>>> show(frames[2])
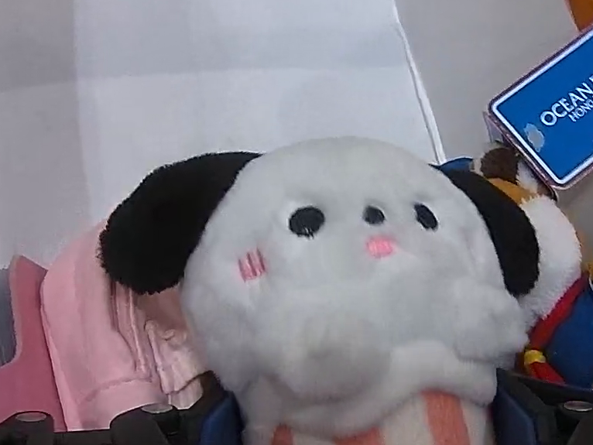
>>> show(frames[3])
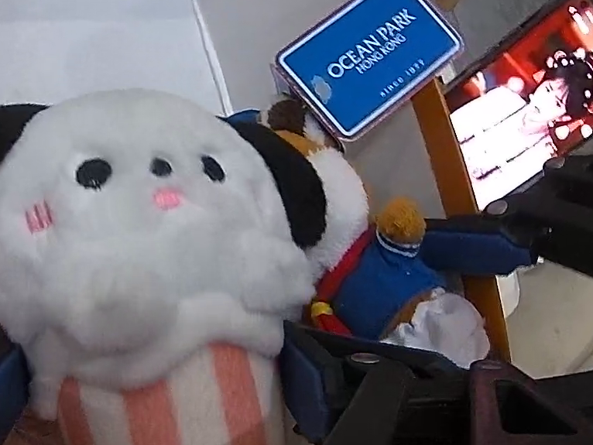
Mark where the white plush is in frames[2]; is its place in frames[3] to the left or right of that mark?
left

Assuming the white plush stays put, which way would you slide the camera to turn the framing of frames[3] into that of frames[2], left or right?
left

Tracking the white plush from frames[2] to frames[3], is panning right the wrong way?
yes

